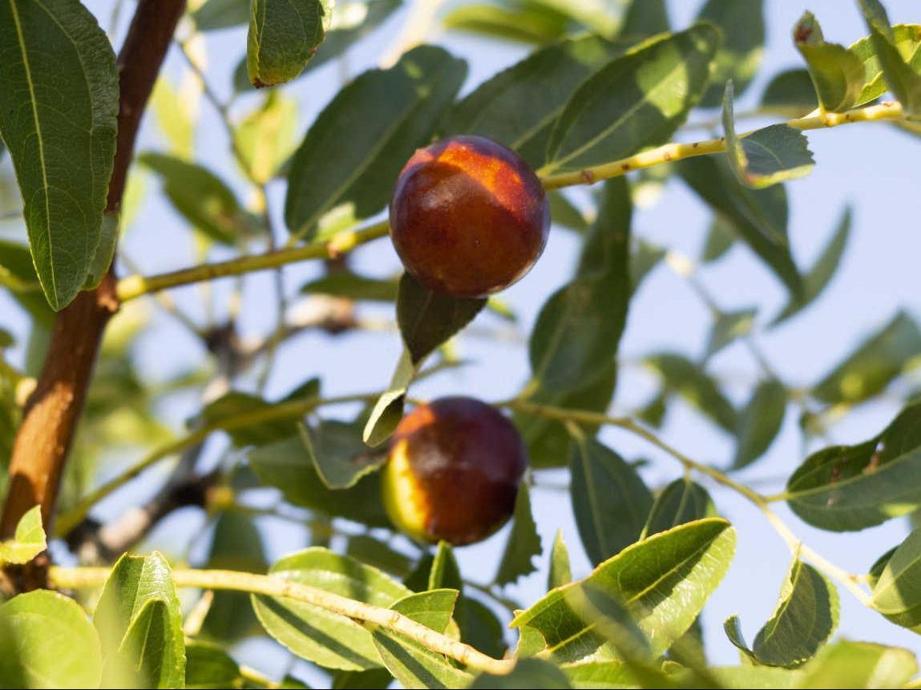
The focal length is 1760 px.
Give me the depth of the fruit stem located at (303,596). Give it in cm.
27.2 cm
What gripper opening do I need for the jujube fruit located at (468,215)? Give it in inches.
1.1 in
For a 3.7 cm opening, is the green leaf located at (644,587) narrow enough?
Yes
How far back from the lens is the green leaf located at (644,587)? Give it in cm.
26.3 cm
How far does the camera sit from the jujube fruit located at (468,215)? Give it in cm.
29.8 cm
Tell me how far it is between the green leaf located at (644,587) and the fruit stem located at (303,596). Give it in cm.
5.3 cm
